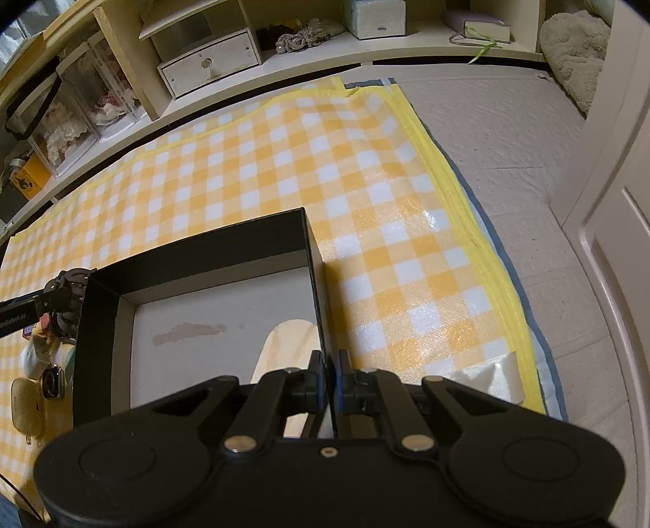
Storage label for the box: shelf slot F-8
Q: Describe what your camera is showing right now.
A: A black gripper is at an open black box with a light grey interior on a yellow and white checked cloth, with shelves holding various items behind it.
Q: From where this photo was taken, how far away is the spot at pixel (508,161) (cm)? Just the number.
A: 28.1
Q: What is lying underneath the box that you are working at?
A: A yellow and white checked cloth is under the box.
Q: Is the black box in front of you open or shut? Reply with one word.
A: Open
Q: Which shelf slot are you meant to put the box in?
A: Shelf slot F-8
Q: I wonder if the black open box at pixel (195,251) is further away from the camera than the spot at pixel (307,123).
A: no
